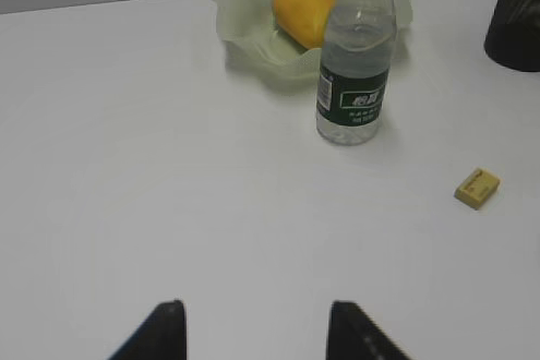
Given a maximum fingertip travel of 21 centimetres, is the yellow eraser at column 481, row 183 within reach of the gripper? Nope.
Do the gripper's fingertips sit more than 20 centimetres away from the bottle at column 360, row 27, measured in a straight line? Yep.
